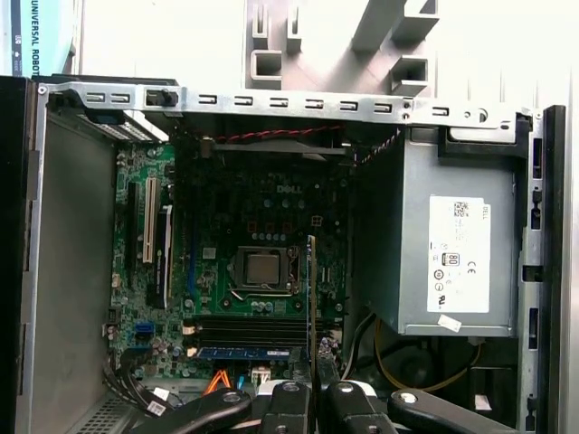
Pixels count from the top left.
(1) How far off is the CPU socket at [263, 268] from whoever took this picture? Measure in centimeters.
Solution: Approximately 37.0 cm.
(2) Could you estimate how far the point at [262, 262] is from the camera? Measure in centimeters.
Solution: Roughly 37.0 cm.
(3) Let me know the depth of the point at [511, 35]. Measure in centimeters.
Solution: Estimated at 40.3 cm.
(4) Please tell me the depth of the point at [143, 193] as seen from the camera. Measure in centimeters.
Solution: I'd estimate 37.0 cm.
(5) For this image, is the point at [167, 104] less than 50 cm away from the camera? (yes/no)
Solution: Yes
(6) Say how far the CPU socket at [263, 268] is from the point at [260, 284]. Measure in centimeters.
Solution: That's roughly 1.7 cm.
